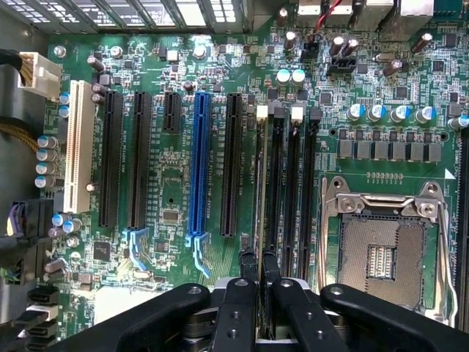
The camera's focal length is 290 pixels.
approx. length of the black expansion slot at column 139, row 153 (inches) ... 3.5
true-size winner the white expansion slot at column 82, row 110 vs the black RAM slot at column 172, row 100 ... white expansion slot
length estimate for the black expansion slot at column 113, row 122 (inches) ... 3.5
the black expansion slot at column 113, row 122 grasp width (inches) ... 0.4
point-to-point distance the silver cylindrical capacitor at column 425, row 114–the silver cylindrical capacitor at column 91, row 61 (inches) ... 8.3
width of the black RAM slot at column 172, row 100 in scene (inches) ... 0.4
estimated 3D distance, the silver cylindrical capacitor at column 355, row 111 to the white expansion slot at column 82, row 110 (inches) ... 6.7
